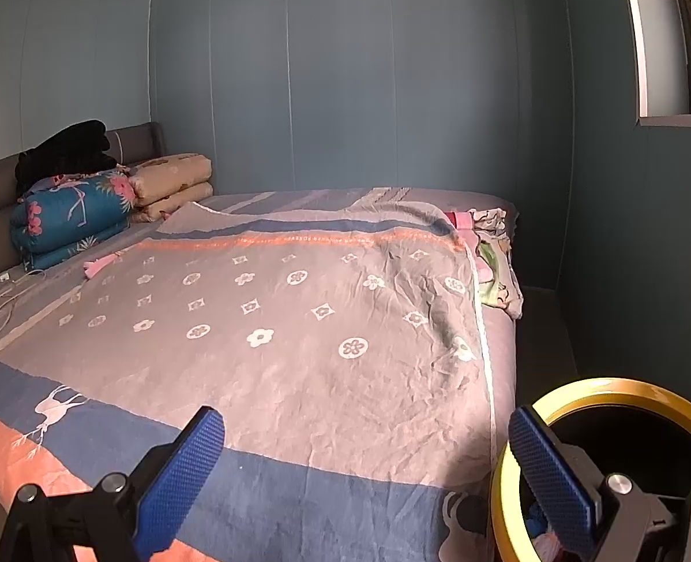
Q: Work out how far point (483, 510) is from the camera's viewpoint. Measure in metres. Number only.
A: 0.251
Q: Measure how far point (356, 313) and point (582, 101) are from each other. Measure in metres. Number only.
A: 1.373
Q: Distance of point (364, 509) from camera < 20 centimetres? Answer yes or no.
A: no
